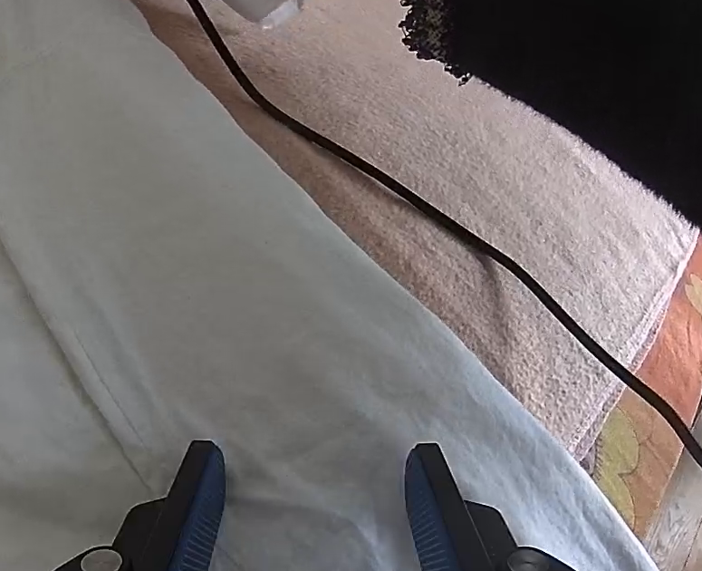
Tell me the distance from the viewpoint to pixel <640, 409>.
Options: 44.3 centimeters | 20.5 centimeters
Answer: 20.5 centimeters
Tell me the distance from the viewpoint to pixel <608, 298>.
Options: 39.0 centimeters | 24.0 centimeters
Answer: 24.0 centimeters
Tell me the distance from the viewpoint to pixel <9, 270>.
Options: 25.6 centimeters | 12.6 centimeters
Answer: 12.6 centimeters
